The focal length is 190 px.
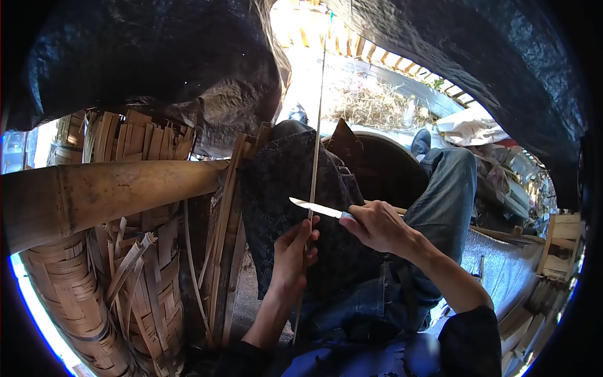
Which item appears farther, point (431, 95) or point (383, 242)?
point (431, 95)

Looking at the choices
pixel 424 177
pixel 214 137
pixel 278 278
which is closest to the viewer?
pixel 278 278

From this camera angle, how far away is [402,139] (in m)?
0.888

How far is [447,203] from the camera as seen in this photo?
33.5cm

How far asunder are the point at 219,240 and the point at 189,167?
247mm

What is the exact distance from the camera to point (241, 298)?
20.02 inches

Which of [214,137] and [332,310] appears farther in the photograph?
[214,137]

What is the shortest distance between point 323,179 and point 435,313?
0.604m

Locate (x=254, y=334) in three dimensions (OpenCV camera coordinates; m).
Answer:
(-0.076, 0.268, 0.250)

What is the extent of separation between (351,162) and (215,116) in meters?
0.510

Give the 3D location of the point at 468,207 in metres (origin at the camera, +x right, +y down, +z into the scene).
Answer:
(0.389, 0.062, 0.308)

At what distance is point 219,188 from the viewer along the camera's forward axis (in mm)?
450

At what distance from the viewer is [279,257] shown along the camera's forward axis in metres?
0.286

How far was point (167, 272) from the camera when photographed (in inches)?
15.02

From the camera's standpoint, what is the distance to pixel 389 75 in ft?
2.824

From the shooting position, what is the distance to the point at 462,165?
13.39 inches

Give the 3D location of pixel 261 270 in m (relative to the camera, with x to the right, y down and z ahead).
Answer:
(-0.075, 0.189, 0.368)

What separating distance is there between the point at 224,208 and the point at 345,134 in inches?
16.30

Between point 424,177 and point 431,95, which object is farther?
point 431,95

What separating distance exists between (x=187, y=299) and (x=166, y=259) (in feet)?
1.036

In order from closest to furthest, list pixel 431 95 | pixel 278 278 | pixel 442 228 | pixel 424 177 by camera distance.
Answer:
pixel 278 278, pixel 442 228, pixel 424 177, pixel 431 95

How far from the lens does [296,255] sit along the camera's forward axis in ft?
0.901

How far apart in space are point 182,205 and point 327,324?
1.603ft
